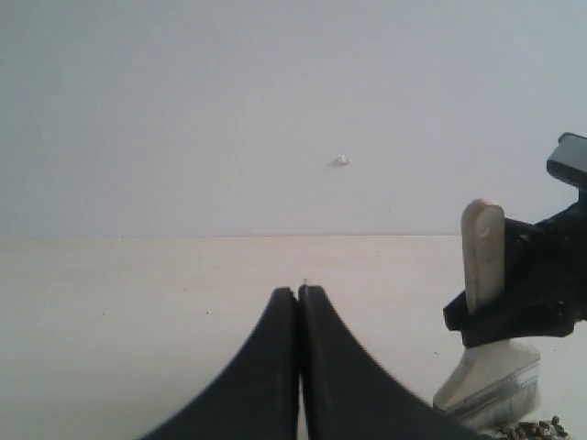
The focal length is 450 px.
Give me the depth of the brush @ [483, 267]. Measure in centimetres. Number only.
24.9

Give me the depth of pixel [27, 324]. Measure in centimetres. Number only.
48.5

Give me the depth of pixel [325, 361]. Measure in centimetres. Number only.
8.1

Give me the depth of pixel [389, 111]. Measure in centimetres. Number only.
65.6

